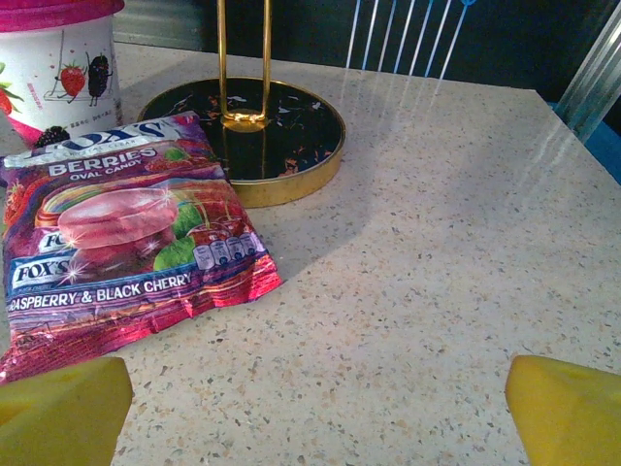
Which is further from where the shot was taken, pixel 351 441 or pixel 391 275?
pixel 391 275

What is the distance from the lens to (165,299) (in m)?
0.17

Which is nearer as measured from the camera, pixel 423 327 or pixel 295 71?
pixel 423 327

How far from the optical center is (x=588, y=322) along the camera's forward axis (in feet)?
0.71

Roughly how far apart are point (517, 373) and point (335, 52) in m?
0.41

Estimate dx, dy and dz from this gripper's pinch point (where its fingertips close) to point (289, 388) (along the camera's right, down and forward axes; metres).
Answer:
(-0.011, 0.034, 0.078)

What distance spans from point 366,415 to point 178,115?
0.22 metres

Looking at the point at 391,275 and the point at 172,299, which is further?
the point at 391,275

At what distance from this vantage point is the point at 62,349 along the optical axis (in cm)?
15.7

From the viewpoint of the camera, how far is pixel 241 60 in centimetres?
41.3

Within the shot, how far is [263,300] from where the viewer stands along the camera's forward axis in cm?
20.2

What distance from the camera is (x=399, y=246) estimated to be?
24.1 centimetres

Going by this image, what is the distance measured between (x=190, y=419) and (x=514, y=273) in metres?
0.20

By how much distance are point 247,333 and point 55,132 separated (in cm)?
18.3

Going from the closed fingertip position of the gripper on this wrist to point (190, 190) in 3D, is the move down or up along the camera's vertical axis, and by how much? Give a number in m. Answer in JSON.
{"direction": "up", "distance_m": 0.058}

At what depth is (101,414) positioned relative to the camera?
8.3 centimetres

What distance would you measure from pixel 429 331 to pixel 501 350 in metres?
0.04

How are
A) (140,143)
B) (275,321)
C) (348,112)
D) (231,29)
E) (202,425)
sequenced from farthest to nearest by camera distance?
(231,29)
(348,112)
(140,143)
(275,321)
(202,425)

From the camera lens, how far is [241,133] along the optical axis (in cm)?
27.5

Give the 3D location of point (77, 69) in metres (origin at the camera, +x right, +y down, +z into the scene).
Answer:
(-0.140, -0.100, 0.224)

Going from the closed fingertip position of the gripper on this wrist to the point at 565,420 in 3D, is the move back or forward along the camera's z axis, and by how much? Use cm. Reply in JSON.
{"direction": "back", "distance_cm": 2.0}

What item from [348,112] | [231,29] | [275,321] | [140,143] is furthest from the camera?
[231,29]

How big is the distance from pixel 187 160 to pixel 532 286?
0.22 meters

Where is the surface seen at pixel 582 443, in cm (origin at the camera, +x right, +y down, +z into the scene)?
(5.0, 3.8, 6.9)

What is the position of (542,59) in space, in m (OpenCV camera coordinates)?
(0.260, -0.200, 0.424)

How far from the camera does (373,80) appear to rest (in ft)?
1.36

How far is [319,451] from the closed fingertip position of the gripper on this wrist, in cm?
8.1
